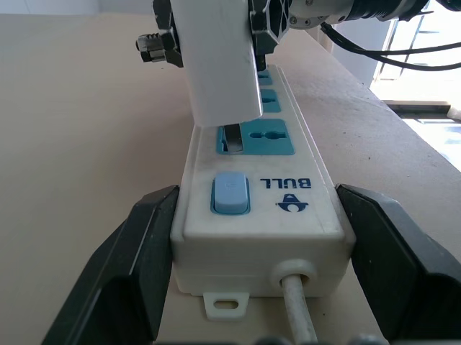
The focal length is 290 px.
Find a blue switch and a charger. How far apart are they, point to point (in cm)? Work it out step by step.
Blue switch: at (228, 194), depth: about 9.3 cm
Charger: at (220, 57), depth: about 8.5 cm
Offset across the image: about 4.2 cm
Depth offset = 9.3 - 8.5 = 0.8 cm
Total distance = sqrt(offset across the image^2 + depth offset^2) = sqrt(4.2^2 + 0.8^2) = 4.3 cm
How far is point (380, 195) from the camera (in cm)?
8.6
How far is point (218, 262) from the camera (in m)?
0.088
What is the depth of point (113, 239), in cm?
6.8
